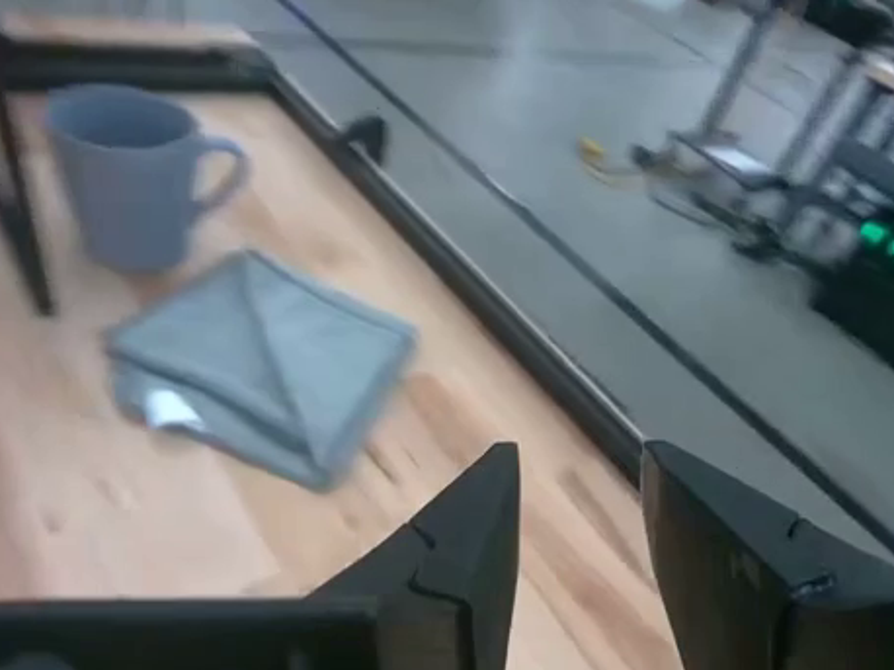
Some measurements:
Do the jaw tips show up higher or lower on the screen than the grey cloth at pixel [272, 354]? The jaw tips are lower in the shot.
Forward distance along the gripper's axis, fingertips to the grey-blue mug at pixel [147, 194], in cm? About 32.0 centimetres along the axis.
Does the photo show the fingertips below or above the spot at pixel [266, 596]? In the photo, the fingertips are above the spot at pixel [266, 596].
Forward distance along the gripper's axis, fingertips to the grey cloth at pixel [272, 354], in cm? About 28.4 centimetres along the axis.
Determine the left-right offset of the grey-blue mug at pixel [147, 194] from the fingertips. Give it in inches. Something like 9.9 inches left.
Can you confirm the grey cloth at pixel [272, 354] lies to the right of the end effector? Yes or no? No.
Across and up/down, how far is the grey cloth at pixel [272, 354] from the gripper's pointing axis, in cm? Shift 17.0 centimetres left and 8.7 centimetres down.
